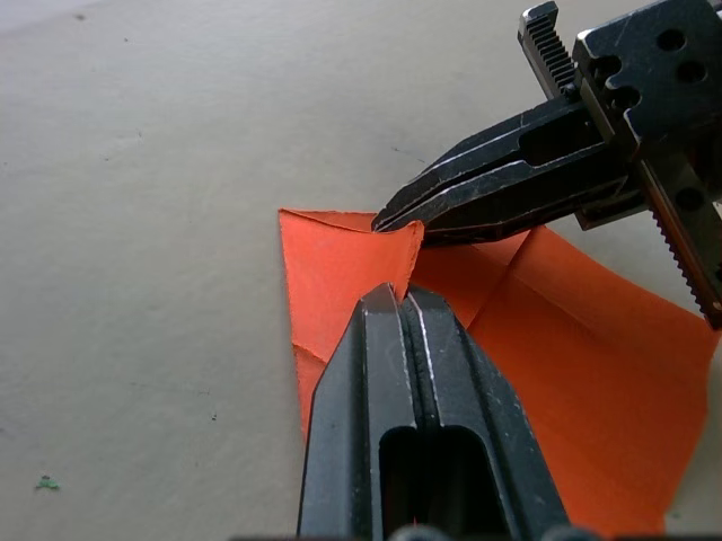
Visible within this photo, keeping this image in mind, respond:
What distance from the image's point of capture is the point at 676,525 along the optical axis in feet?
0.39

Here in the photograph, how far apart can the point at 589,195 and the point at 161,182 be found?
0.13 metres

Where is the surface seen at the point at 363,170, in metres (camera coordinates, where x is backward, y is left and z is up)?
(-0.168, -0.001, 0.037)

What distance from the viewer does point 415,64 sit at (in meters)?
0.21

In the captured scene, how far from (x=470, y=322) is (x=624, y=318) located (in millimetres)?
56

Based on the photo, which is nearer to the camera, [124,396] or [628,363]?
[124,396]

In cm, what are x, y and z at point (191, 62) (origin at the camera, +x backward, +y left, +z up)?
(-17.5, 6.7, 8.1)

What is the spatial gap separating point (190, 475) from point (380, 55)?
0.611 feet

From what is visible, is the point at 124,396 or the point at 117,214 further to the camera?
the point at 117,214

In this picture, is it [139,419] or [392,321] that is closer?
[392,321]

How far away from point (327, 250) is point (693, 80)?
10.4 centimetres

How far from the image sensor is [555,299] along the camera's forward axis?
0.15 m

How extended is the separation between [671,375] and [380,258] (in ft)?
0.33

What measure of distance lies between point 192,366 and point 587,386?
0.11 metres

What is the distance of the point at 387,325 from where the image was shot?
0.07 m

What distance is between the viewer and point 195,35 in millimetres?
185

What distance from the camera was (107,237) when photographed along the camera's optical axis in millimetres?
129

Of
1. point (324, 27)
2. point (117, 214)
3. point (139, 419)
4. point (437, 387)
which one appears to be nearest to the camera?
point (437, 387)

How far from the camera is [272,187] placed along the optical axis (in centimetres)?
15.3

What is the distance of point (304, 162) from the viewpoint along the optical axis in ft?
0.53

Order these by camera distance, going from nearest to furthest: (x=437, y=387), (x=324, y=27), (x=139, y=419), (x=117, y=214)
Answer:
(x=437, y=387) < (x=139, y=419) < (x=117, y=214) < (x=324, y=27)

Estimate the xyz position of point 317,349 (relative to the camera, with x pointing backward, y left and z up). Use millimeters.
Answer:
(-123, 12, -22)

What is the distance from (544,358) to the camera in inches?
5.27
